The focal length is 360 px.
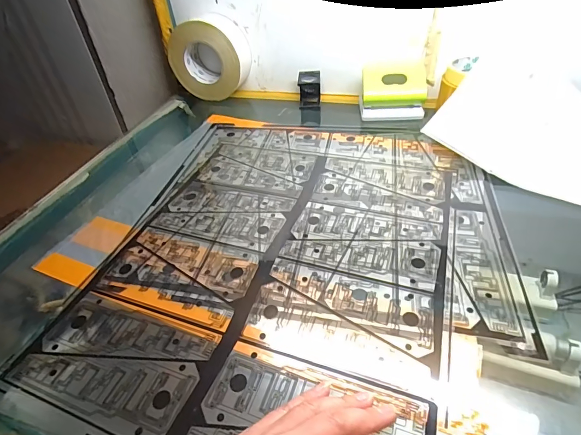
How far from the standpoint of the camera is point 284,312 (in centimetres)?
32.0

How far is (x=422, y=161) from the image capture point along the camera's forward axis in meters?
0.491

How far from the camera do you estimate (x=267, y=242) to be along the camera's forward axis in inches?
15.37

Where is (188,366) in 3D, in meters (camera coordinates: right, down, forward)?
(-0.084, 0.121, 0.288)

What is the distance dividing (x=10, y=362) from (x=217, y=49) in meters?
0.545

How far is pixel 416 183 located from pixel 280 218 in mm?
179

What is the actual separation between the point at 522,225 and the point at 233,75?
0.549m

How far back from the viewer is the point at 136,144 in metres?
0.635

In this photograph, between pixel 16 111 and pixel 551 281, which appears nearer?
pixel 551 281

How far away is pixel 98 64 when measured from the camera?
34.26 inches

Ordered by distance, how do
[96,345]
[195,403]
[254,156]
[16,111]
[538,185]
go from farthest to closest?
[16,111] > [254,156] > [538,185] > [96,345] > [195,403]

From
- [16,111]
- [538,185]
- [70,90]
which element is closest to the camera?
[538,185]

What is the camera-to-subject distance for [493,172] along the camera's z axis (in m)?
0.448

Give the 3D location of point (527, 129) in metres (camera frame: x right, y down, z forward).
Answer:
(0.318, -0.119, 0.487)

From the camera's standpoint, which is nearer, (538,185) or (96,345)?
(96,345)

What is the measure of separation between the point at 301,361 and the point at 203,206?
0.239 meters

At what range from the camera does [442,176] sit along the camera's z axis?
45.7 cm

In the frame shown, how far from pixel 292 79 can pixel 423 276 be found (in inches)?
19.47

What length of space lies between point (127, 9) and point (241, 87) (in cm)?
31.2

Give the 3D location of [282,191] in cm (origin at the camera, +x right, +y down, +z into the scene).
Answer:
(-1.1, -3.4, 45.8)

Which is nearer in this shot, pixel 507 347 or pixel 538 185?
pixel 507 347

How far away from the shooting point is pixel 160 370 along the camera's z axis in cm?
28.8

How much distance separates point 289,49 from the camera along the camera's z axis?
0.659 metres
